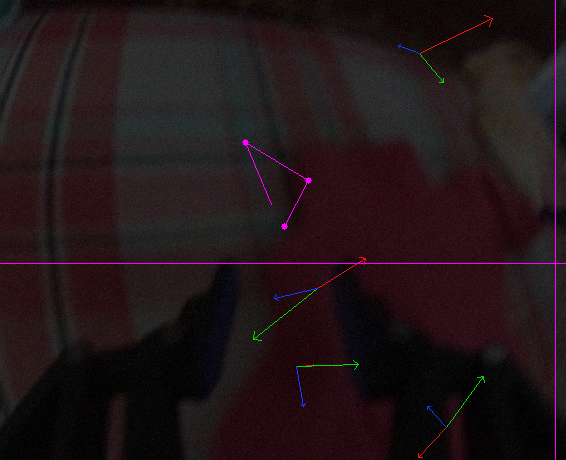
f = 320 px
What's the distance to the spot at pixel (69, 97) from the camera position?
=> ~16.1 centimeters
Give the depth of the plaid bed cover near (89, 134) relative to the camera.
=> ~16.0 centimeters
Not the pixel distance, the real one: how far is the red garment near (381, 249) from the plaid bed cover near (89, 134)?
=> ~19.8 centimeters
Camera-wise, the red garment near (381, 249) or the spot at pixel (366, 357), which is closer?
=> the spot at pixel (366, 357)
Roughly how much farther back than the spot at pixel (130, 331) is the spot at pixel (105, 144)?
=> ~2.5 centimeters
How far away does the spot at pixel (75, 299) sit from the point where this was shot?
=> ~13.1 centimeters
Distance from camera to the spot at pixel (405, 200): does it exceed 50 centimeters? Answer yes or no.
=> no
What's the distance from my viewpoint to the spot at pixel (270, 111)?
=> ~22.0 centimeters
